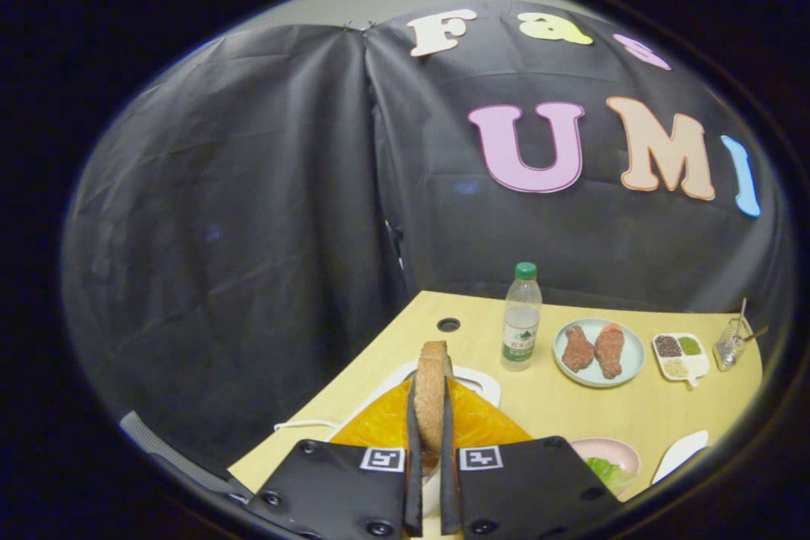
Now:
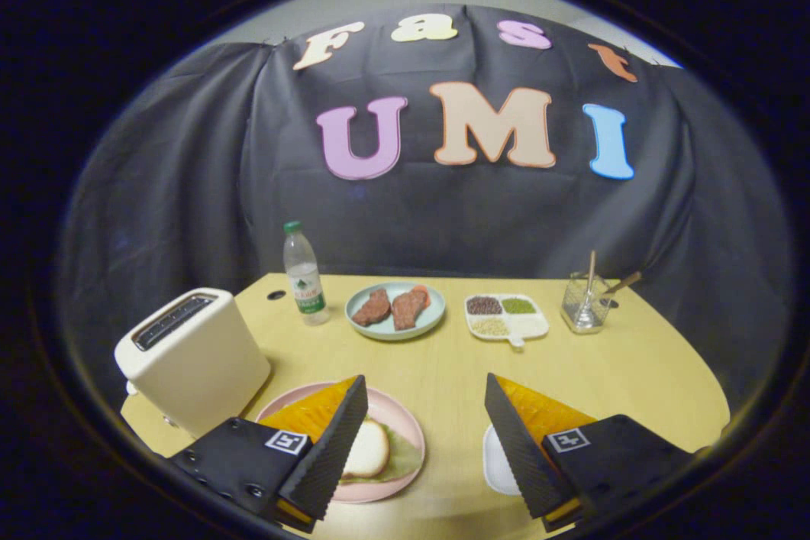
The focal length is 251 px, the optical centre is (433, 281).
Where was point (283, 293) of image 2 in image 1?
[456, 322]
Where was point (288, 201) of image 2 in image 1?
[445, 210]
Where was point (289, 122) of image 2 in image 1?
[431, 116]
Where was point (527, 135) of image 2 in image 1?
[694, 165]
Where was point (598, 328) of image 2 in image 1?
[732, 365]
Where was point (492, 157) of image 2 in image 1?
[671, 186]
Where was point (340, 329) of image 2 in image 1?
[547, 374]
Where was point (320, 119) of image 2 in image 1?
[473, 116]
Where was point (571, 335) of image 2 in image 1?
[718, 372]
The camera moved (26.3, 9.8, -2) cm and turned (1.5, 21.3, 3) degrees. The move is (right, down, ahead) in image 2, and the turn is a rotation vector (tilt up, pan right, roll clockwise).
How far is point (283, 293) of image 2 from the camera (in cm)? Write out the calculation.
Match in image 1: (456, 322)
Lens distortion: too large to triangulate
Depth by eye: about 64.4 cm
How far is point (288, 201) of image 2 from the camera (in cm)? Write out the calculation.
Match in image 1: (445, 210)
Lens distortion: too large to triangulate
Depth by eye: about 74.9 cm
